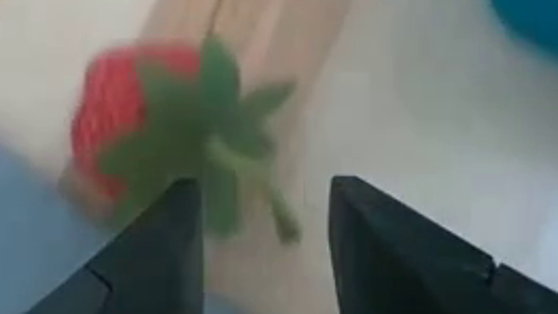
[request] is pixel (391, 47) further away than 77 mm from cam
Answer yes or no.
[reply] yes
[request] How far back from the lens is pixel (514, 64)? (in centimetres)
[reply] 14.5 cm
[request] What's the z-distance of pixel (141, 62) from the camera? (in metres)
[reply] 0.132 m
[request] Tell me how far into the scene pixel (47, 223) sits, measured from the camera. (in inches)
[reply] 5.4 in
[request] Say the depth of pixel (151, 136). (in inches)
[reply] 5.2 in
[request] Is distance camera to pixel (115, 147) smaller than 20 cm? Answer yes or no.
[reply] yes
